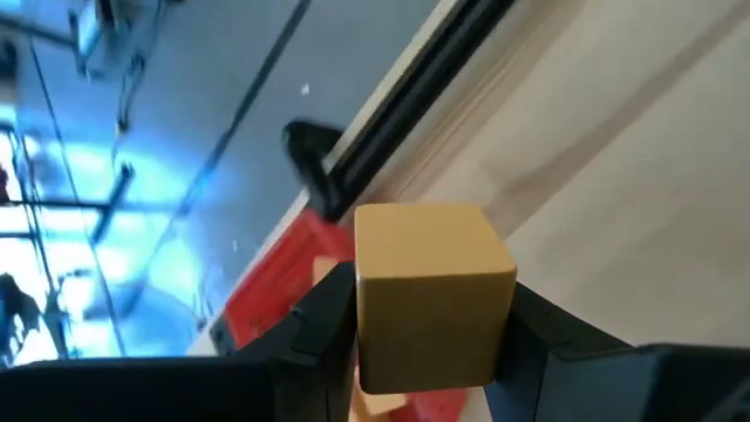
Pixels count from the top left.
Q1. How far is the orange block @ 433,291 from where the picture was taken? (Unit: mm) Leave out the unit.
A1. 72

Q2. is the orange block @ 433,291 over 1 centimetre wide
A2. Yes.

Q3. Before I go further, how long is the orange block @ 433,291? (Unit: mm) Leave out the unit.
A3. 43

